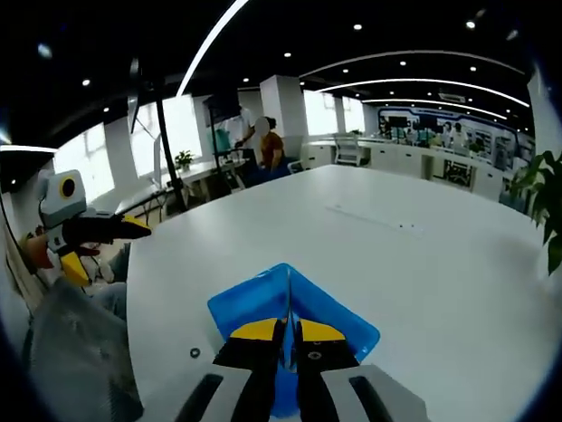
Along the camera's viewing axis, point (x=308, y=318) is 21.5 cm out.
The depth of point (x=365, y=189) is 66.7 cm.
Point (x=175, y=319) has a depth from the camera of 23.2 cm.
